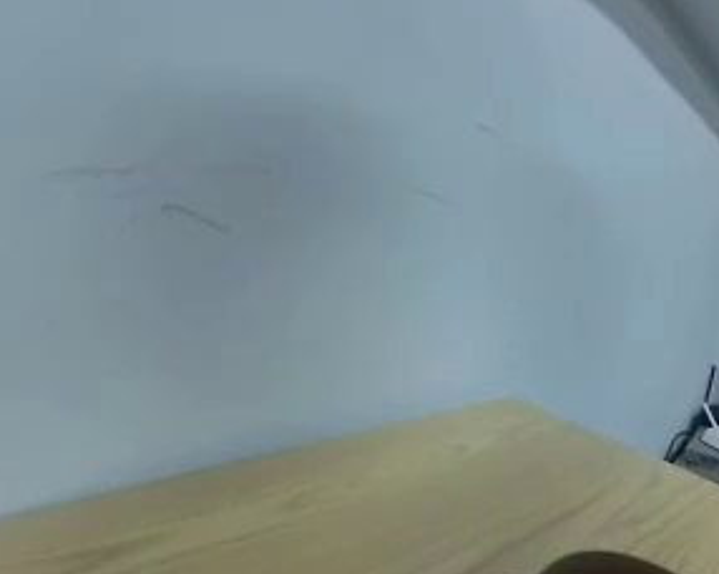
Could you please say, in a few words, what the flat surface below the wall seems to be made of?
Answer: Wood or wood-effect laminate
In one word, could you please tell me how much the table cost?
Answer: Unknown
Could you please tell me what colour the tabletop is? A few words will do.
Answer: Light tan or beige
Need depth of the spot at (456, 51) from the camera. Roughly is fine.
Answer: The spot at (456, 51) appears at a camera distance of 365 mm.
